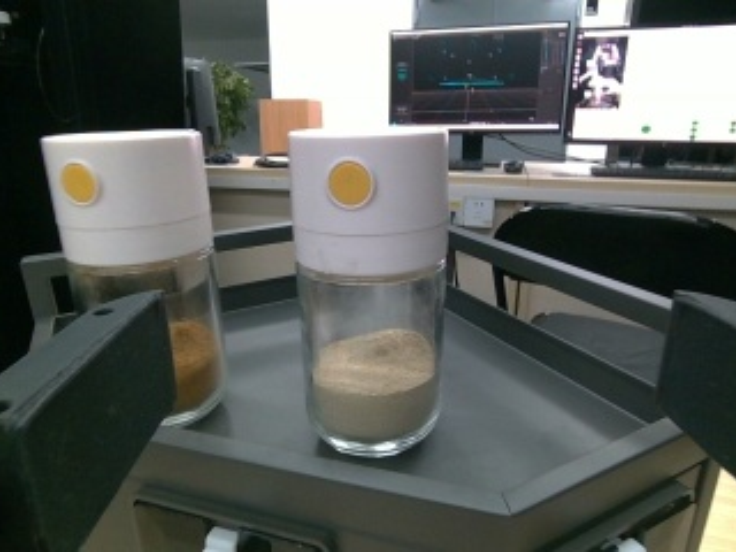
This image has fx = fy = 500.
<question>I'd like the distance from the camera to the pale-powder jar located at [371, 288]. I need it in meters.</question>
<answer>0.193 m.</answer>
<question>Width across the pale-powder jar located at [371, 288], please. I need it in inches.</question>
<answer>2.4 in.</answer>
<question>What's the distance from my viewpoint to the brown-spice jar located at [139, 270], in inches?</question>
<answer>8.2 in.</answer>
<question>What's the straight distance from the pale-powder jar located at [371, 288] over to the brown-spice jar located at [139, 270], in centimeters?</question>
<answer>9.8 cm.</answer>
